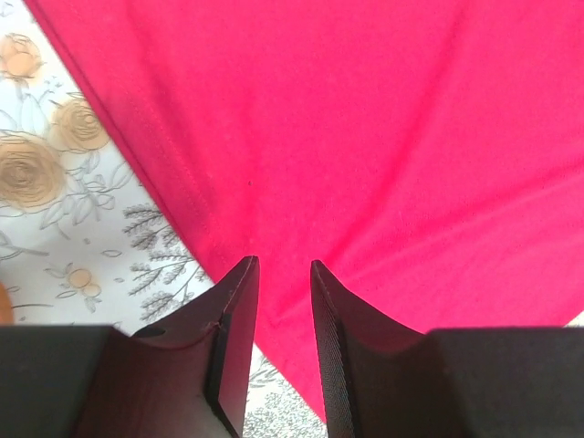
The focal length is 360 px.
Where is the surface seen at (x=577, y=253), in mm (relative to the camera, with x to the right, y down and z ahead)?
(244, 26, 294)

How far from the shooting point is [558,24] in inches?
8.96

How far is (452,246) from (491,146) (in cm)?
7.5

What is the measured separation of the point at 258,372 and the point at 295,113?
18.1cm

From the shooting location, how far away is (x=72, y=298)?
0.21 meters

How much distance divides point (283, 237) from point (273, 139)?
6.2 cm

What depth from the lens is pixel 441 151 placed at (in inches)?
9.33

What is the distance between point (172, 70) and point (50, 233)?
0.11 m

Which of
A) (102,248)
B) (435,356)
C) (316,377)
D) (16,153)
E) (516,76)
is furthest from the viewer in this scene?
(316,377)

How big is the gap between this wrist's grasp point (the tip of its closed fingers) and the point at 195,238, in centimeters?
8.3

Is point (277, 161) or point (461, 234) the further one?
point (461, 234)

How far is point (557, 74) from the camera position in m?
0.24

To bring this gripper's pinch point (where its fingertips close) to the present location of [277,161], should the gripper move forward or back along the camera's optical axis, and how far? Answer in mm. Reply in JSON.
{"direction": "forward", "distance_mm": 65}

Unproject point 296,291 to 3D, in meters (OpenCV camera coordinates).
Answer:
(0.008, 0.047, 0.243)

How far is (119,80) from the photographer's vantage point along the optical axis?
18.1 centimetres

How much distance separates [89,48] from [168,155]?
6.3cm

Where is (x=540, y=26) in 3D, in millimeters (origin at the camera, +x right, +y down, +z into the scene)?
(163, -125, 226)

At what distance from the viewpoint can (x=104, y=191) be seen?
0.20m

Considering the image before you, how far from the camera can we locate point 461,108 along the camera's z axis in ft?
0.76

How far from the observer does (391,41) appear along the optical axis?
0.679ft

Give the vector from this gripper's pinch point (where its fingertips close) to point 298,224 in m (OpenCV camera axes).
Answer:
(0.010, -0.017, 0.080)

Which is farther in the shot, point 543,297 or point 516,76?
point 543,297

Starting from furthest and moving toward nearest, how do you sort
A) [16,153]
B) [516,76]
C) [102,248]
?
[516,76]
[102,248]
[16,153]

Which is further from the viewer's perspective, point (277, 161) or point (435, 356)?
point (277, 161)

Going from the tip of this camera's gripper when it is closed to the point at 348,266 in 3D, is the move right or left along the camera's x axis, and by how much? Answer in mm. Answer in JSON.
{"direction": "right", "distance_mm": 45}

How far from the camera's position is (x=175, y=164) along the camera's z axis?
0.20 m

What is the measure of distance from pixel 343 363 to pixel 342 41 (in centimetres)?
18.9
